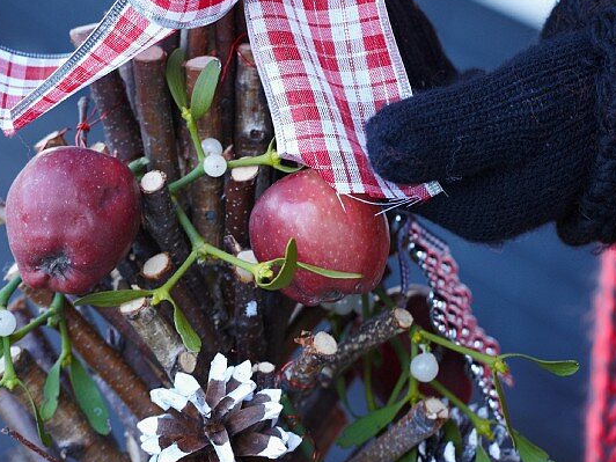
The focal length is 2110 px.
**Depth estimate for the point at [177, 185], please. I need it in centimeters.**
The estimated depth of the point at [177, 185] from the camera is 96.2 centimeters.

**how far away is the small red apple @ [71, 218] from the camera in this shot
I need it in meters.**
The small red apple @ [71, 218] sits 0.917 meters from the camera.

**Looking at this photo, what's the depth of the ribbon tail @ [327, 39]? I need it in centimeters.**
The ribbon tail @ [327, 39] sits 98.0 centimeters from the camera.

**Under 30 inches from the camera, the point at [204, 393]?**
Nope.

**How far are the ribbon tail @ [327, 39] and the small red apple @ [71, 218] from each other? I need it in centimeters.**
A straight line from the ribbon tail @ [327, 39] to the small red apple @ [71, 218] would be 15.0 centimeters long.

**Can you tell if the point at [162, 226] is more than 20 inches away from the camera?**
Yep.

